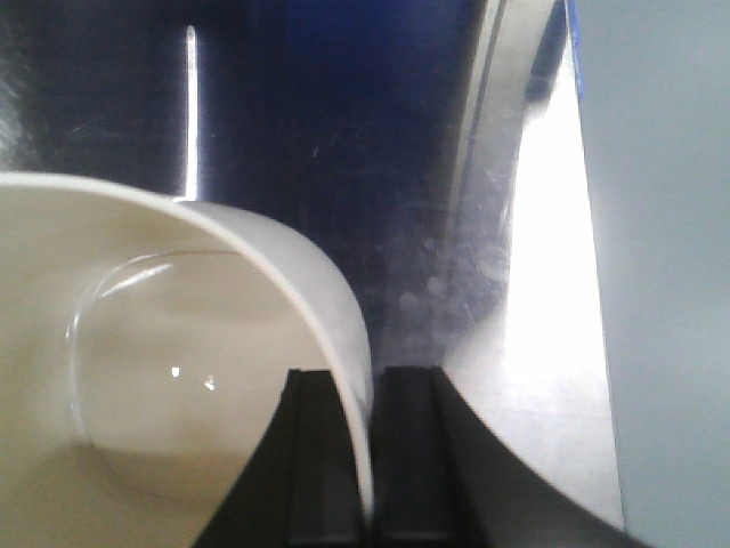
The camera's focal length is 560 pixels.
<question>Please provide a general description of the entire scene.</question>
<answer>A pale, cream-coloured round vessel with a smooth interior fills the lower left of the view, partly cut off by the frame. It is positioned over a dark, shiny surface that reflects bright light, and a plain grey-green area lies along the right side. Dark gripper parts extend into the view from the bottom edge.</answer>
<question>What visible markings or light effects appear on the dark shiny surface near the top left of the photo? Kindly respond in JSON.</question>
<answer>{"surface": "dark and shiny", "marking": "a narrow, bright white vertical streak of reflected light"}</answer>
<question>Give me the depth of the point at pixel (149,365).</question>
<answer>16.6 cm.</answer>
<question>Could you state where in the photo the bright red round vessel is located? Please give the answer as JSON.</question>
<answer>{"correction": "The round vessel is cream or off-white, not bright red", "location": "lower left"}</answer>
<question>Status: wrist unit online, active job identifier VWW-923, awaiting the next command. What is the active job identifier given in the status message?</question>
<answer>VWW-923</answer>
